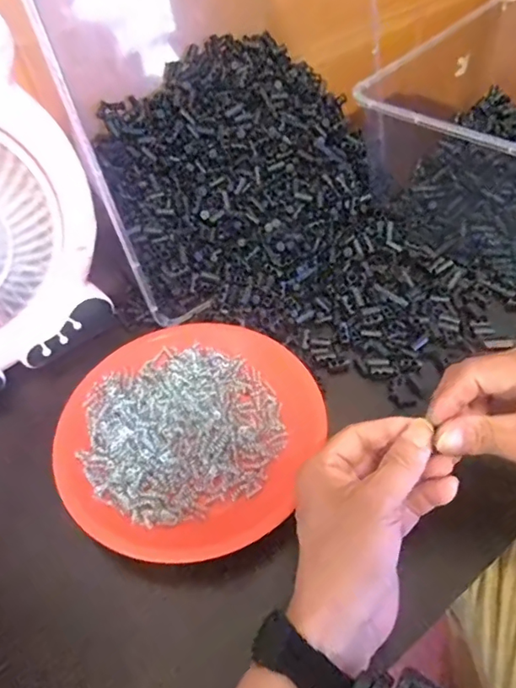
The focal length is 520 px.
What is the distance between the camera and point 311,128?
0.525 meters

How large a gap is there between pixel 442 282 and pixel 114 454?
32.9 cm

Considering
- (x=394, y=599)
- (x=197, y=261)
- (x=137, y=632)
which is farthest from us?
(x=197, y=261)

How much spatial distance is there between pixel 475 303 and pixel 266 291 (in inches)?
7.55

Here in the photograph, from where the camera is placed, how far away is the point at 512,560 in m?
0.528

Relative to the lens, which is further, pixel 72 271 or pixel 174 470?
pixel 72 271

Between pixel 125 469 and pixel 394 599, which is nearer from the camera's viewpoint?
pixel 394 599

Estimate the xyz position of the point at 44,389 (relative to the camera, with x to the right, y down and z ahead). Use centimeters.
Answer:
(-18.6, 4.0, 45.5)

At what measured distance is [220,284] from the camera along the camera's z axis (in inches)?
18.88

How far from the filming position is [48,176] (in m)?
0.394

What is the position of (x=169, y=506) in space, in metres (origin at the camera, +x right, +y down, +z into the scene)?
(-0.063, 0.114, 0.368)

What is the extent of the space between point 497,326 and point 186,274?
0.280 meters

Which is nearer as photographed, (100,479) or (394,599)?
(394,599)

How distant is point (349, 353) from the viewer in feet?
1.472

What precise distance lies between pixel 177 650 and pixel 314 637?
21.4 cm

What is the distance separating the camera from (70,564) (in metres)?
0.424

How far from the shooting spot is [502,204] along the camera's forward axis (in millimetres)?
525

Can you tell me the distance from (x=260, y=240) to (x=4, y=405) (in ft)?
0.877

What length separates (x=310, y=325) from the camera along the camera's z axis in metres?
0.465

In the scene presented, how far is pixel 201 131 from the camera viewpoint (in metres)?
0.511

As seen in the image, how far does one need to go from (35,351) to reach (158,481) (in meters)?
0.169

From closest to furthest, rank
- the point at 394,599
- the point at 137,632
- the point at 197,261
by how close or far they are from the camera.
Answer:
the point at 394,599 < the point at 137,632 < the point at 197,261

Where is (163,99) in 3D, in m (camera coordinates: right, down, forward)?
(-0.093, -0.241, 0.514)
